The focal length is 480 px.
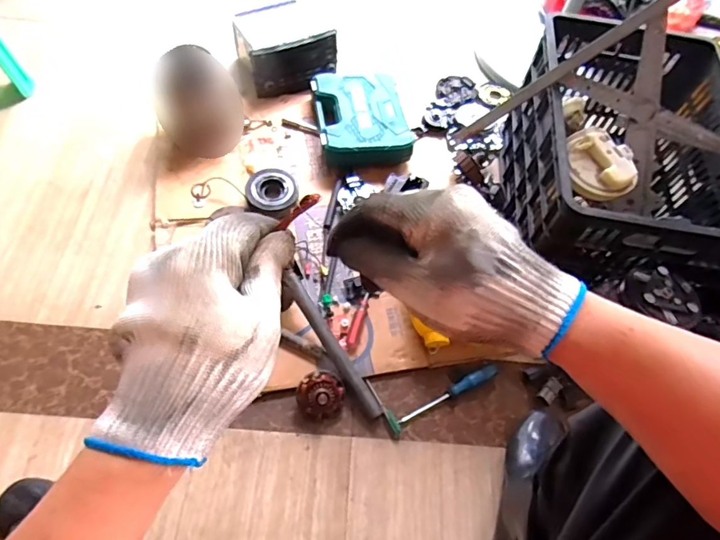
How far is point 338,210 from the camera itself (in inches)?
38.85

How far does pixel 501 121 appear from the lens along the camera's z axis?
117.0 cm

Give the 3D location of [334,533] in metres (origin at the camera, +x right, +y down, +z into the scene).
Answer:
(-0.038, 0.389, 0.714)

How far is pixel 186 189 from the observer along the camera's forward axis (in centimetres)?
99.8

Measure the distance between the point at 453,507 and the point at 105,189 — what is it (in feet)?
2.930

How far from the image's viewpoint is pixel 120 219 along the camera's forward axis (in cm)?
96.2

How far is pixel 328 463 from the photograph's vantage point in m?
0.763

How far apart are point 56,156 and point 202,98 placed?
341 millimetres

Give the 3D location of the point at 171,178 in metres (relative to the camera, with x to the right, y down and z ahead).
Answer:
(-0.397, -0.194, 1.019)

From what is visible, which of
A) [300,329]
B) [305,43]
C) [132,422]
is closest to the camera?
[132,422]

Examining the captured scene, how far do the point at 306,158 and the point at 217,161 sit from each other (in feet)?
0.631

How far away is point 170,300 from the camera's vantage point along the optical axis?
22.6cm

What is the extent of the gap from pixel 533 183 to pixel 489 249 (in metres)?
0.681

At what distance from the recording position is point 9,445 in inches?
29.99

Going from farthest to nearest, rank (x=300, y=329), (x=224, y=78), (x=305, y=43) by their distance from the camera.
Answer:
(x=305, y=43) > (x=224, y=78) > (x=300, y=329)

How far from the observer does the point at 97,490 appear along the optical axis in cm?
20.5

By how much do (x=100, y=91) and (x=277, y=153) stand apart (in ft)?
1.517

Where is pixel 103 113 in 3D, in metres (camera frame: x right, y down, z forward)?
(-0.585, -0.356, 1.102)

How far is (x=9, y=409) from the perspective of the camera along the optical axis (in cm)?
77.6

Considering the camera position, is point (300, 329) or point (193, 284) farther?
point (300, 329)

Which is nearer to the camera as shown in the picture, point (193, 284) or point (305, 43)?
point (193, 284)

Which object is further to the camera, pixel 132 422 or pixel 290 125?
pixel 290 125

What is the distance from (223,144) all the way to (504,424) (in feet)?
2.620
